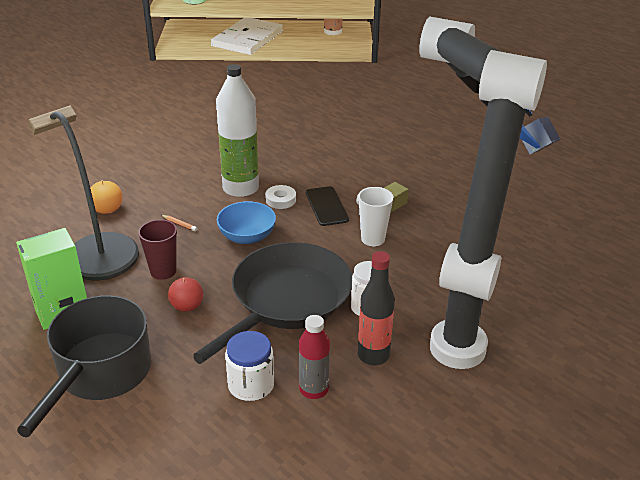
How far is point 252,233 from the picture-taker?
1766 mm

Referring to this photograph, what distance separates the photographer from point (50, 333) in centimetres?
139.2

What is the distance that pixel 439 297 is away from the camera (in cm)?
161.0

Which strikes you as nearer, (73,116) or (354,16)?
(73,116)

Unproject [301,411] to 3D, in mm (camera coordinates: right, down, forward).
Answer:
(-32, 296, 1371)

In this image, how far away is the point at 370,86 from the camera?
7.718 feet

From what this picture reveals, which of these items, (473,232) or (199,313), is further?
(199,313)

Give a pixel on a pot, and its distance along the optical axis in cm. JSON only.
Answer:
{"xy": [90, 341], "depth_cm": 149.4}

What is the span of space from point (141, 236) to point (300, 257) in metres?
0.33

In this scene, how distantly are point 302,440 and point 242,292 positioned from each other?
37.4cm

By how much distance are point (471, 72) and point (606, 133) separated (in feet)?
3.12

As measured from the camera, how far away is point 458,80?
7.842 ft

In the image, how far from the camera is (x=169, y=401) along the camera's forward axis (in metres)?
1.39

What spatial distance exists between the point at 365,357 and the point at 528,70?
581mm

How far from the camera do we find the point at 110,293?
63.31 inches

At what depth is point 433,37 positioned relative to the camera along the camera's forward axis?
1508mm

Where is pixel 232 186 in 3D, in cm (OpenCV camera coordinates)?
(-20.6, -12.6, 187.4)

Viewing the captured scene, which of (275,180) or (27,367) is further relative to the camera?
(275,180)
